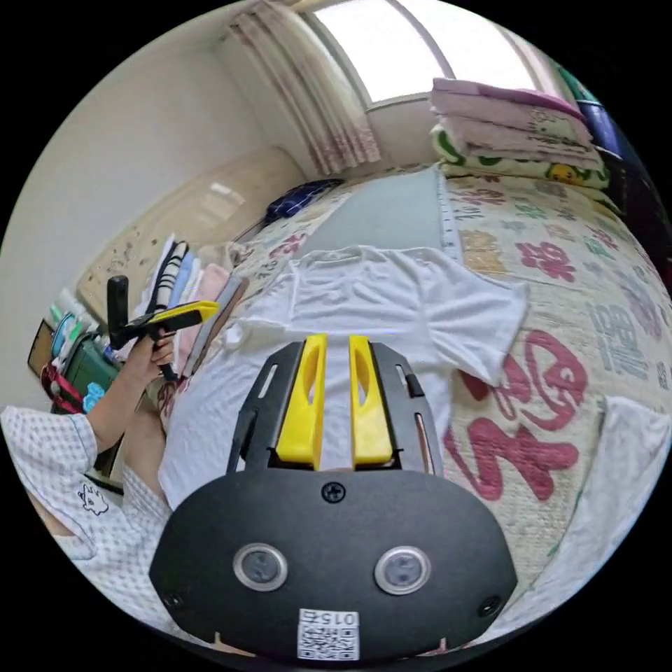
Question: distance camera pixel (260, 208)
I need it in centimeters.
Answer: 144.1 centimetres

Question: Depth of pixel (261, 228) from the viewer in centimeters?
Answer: 147.6 centimetres

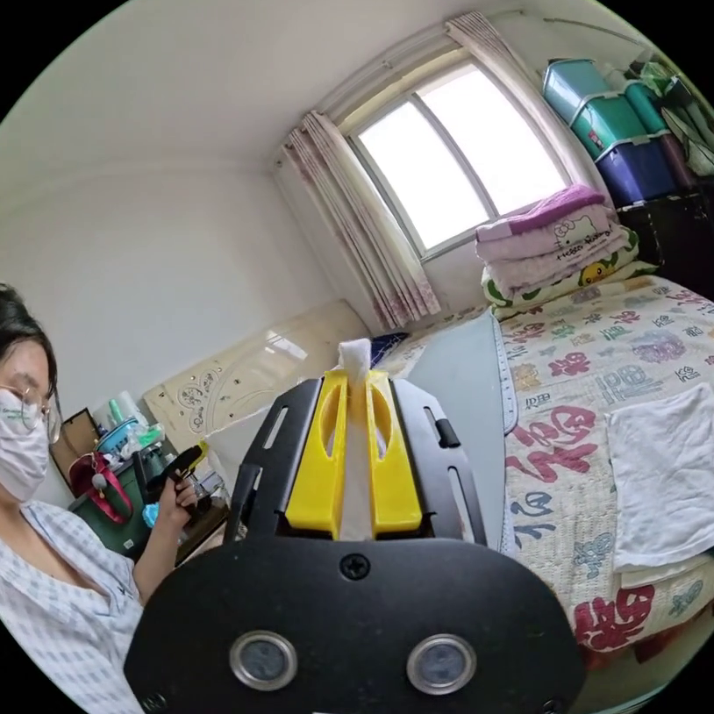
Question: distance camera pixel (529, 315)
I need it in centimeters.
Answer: 125.3 centimetres

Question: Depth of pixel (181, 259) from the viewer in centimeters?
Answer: 163.5 centimetres

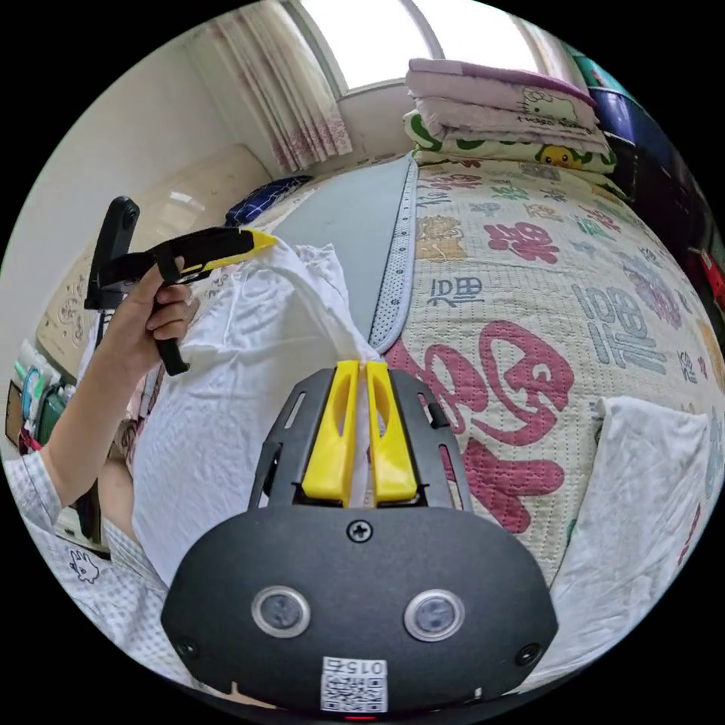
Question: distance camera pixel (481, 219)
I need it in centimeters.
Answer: 35.0 centimetres

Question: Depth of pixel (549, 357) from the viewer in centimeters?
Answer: 18.9 centimetres

